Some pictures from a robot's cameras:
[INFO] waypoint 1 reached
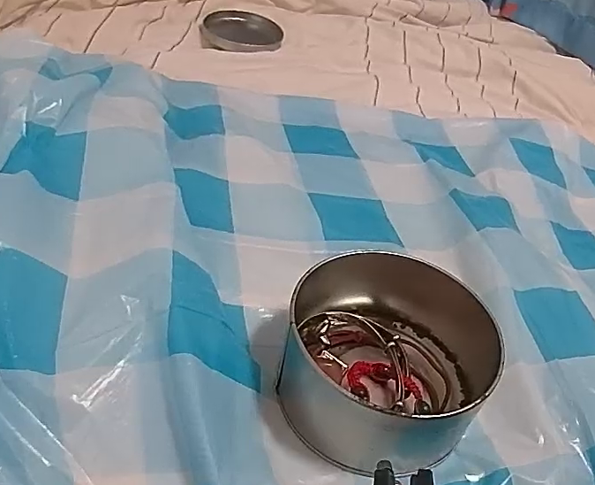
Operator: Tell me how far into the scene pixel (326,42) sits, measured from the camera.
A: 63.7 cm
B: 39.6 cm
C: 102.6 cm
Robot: A
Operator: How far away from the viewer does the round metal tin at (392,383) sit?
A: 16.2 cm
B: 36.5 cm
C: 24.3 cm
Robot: C
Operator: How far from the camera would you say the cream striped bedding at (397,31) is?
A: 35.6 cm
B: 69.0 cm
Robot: B
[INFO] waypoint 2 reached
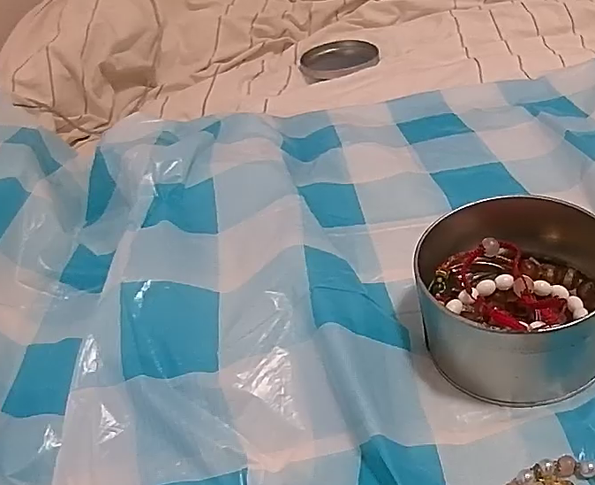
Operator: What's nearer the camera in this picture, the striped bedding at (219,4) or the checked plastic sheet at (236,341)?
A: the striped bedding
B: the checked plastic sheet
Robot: B
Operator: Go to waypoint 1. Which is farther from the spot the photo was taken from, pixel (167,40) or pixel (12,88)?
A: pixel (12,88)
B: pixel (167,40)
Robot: B
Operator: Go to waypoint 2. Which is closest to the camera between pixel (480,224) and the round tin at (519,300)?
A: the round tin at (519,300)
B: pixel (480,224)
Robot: A
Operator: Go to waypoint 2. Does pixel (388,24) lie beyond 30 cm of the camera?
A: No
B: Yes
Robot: B
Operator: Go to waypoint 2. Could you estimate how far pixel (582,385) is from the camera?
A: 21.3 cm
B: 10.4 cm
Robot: A
